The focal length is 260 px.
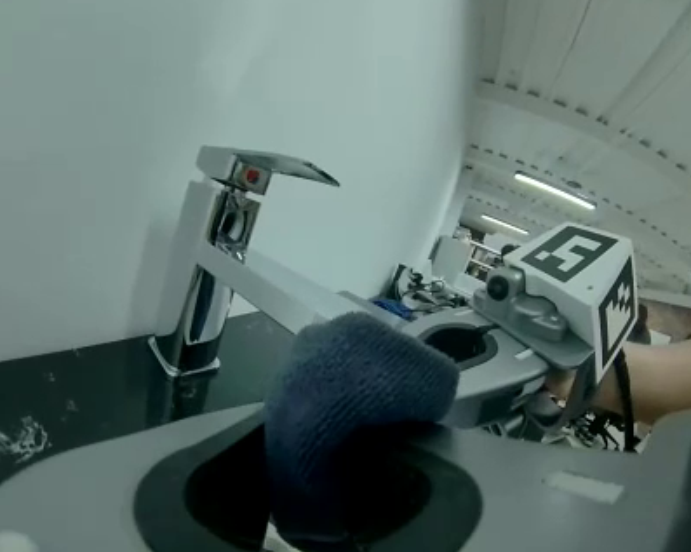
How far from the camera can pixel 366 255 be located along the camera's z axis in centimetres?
82.7

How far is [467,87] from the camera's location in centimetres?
159.7

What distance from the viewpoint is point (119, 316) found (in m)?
0.169

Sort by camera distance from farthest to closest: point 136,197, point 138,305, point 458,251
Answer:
point 458,251 → point 138,305 → point 136,197

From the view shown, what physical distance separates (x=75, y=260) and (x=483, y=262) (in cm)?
587.6

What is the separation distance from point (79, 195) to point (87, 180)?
12 millimetres

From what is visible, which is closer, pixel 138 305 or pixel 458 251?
pixel 138 305

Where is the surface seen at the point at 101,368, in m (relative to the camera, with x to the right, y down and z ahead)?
(-0.171, 0.068, 0.133)

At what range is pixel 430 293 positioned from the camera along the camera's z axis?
4.013ft

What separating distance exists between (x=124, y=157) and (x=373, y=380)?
7.94 inches

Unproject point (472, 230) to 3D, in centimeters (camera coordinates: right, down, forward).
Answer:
(271.8, -94.9, 548.1)

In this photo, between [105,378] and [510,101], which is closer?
[105,378]

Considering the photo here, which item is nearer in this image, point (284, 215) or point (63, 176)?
point (63, 176)

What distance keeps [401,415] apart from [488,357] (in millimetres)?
95

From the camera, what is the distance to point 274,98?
23.8 centimetres

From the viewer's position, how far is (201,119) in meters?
0.174

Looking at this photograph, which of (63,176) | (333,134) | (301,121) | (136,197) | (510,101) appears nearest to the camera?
(63,176)

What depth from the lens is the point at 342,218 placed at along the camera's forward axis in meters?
0.538

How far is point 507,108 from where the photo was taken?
215.1 cm

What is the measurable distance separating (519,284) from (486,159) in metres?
4.283

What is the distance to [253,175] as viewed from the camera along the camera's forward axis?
0.496 feet

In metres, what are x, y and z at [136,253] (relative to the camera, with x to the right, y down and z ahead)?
(-0.165, -0.019, 0.168)

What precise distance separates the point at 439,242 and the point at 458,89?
9.359ft
